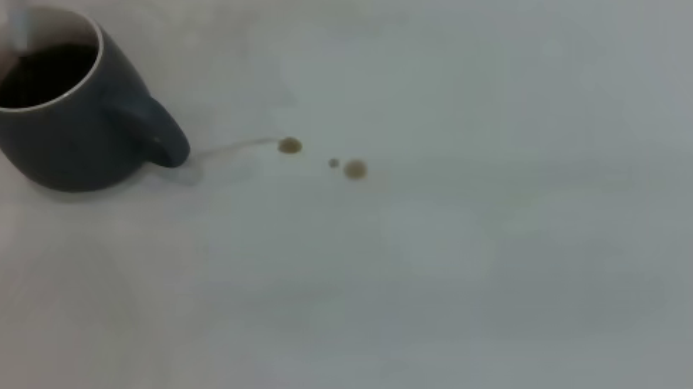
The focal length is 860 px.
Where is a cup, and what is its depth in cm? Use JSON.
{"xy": [77, 141], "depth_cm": 51.8}
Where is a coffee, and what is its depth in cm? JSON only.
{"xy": [43, 74], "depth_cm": 53.3}
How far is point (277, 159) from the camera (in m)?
0.572
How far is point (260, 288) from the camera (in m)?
0.525
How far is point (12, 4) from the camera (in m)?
0.645
